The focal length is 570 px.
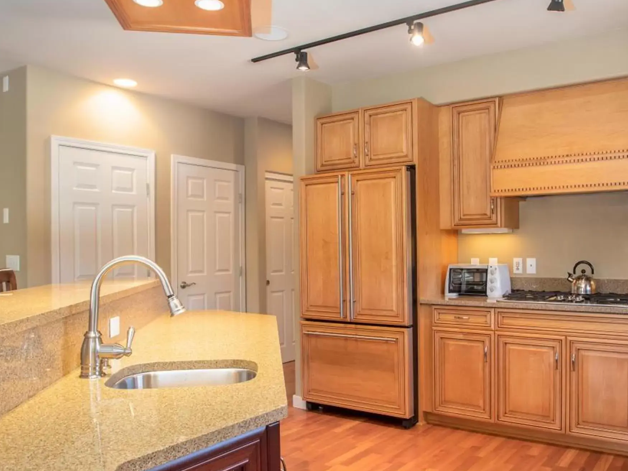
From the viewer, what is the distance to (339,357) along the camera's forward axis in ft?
13.8

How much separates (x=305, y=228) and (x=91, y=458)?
334 centimetres

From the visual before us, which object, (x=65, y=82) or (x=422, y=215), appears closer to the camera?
(x=422, y=215)

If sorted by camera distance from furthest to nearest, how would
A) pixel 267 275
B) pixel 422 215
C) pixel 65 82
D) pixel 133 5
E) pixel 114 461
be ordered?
1. pixel 267 275
2. pixel 65 82
3. pixel 422 215
4. pixel 133 5
5. pixel 114 461

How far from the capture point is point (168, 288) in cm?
188

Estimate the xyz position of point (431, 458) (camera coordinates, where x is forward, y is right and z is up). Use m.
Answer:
(3.26, 0.70, -1.33)

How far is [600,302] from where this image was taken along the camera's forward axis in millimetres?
3279

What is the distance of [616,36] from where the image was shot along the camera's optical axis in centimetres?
341

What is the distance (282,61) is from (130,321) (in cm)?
229

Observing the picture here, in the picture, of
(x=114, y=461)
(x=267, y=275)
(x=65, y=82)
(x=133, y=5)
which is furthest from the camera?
(x=267, y=275)

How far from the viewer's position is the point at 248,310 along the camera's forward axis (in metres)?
5.88

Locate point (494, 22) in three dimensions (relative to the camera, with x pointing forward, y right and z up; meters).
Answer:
(3.41, 1.08, 1.26)

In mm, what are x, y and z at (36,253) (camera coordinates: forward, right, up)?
(4491, -1995, -152)

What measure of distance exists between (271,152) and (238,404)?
16.0 feet

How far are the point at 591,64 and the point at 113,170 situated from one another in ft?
12.1

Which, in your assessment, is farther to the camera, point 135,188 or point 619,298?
point 135,188

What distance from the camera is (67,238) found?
4660mm

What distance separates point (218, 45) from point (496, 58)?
1.84 meters

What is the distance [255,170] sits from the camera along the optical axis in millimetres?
5994

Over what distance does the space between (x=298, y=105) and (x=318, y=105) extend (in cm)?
19

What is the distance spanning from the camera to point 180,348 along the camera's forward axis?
2.28 metres

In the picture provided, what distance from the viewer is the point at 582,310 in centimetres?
320

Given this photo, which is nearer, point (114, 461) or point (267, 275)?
point (114, 461)
